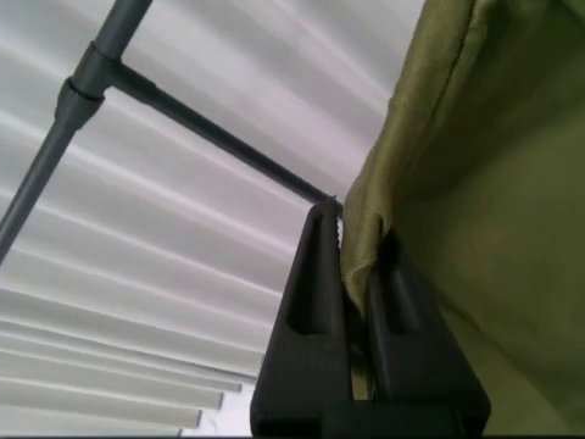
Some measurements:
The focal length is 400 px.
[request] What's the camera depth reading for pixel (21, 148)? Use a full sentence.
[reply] The depth of pixel (21, 148) is 105 cm.
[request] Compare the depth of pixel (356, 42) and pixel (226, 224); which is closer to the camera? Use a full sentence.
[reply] Of pixel (356, 42) and pixel (226, 224), nearest the camera position is pixel (356, 42).
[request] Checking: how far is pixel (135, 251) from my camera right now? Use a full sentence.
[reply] Relative to the camera, pixel (135, 251) sits at a depth of 129 cm.
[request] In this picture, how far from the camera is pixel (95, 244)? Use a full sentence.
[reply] The estimated depth of pixel (95, 244) from the camera is 125 cm.
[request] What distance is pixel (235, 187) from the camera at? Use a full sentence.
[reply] The photo places pixel (235, 187) at a depth of 121 cm.
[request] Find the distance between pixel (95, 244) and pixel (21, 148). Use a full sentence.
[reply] The distance from pixel (95, 244) to pixel (21, 148) is 35 cm.
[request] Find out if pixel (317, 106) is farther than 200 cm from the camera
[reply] No.
